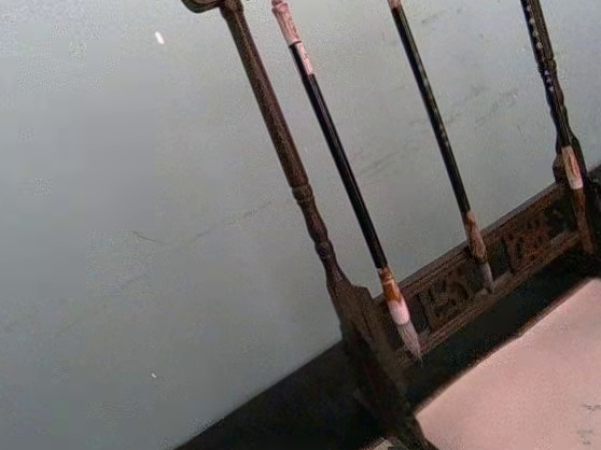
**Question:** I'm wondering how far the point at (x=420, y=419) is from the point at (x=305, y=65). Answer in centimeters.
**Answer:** About 26.8 centimeters.

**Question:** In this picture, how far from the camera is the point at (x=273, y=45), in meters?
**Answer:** About 0.386 meters.

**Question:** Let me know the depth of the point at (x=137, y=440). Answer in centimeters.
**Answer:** About 39.4 centimeters.

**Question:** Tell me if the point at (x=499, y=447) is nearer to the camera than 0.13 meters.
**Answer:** No.

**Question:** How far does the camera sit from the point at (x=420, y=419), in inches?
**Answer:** About 12.8 inches.

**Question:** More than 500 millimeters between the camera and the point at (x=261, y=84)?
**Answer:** No.

